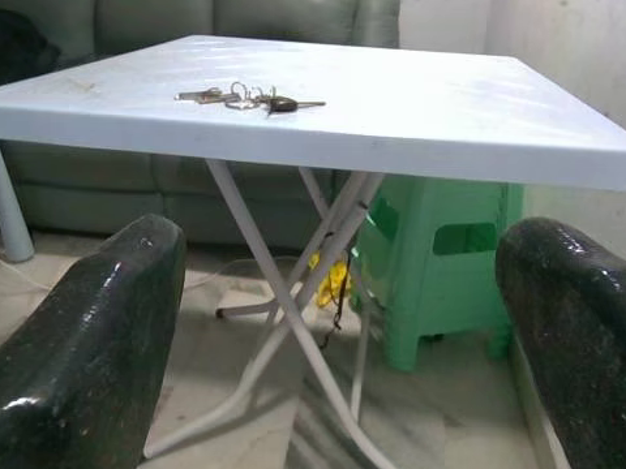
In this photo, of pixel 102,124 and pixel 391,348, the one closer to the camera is pixel 102,124.
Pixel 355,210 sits 81.0cm from the camera.
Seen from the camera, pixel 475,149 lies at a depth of 51.6cm.
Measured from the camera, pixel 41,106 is 57.7cm away.
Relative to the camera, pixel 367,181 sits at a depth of 80.8cm.
